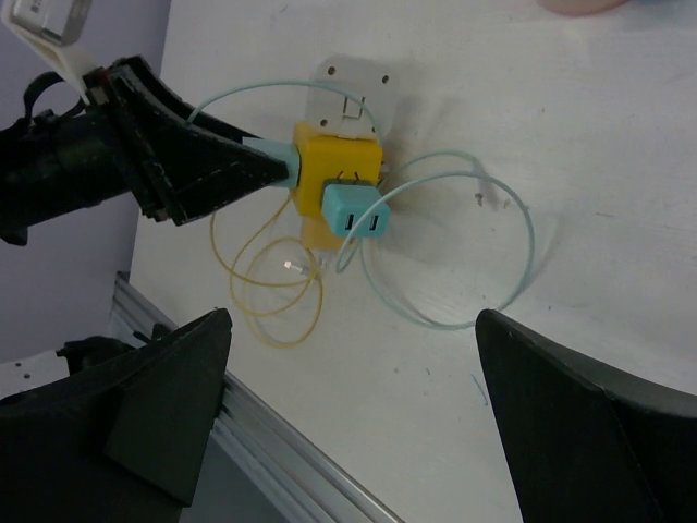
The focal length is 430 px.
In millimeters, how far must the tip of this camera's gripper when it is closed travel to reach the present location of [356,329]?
244

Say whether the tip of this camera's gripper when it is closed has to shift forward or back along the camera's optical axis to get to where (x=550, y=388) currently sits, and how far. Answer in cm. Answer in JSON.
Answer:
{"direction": "back", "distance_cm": 5.6}

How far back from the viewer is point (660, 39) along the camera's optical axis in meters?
0.241

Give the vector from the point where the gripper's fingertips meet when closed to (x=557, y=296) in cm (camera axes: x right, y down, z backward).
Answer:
(13.1, 0.1, -12.6)

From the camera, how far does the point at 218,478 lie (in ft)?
1.743

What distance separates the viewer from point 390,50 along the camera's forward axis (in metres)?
0.373

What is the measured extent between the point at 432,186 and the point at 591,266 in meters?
0.132

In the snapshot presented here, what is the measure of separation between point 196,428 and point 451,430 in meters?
0.248

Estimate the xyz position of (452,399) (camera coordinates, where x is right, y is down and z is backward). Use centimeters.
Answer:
(7.2, 9.9, -32.4)

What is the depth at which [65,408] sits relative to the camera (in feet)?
0.220

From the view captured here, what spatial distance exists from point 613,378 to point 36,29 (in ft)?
0.971

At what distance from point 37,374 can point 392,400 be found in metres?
0.381

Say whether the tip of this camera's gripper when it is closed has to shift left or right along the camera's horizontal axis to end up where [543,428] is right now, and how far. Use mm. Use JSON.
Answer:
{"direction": "right", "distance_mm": 44}

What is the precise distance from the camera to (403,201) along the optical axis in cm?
36.0

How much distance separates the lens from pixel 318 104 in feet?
0.975

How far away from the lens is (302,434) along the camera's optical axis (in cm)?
43.6

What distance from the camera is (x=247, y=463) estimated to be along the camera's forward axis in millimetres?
488

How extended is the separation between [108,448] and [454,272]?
0.277 m

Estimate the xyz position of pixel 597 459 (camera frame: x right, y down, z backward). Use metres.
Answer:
(0.043, 0.034, -0.075)

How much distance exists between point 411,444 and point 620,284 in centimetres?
19.9

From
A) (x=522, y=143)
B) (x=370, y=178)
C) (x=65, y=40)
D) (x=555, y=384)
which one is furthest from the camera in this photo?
(x=370, y=178)

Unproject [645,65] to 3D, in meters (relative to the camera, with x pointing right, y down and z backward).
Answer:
(0.167, -0.117, -0.246)

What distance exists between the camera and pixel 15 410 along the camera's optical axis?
0.063 metres

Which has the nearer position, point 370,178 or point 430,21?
point 370,178

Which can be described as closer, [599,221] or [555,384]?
[555,384]

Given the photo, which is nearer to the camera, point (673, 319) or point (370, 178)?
point (673, 319)

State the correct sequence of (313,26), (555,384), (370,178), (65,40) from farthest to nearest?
(313,26) > (370,178) > (65,40) > (555,384)
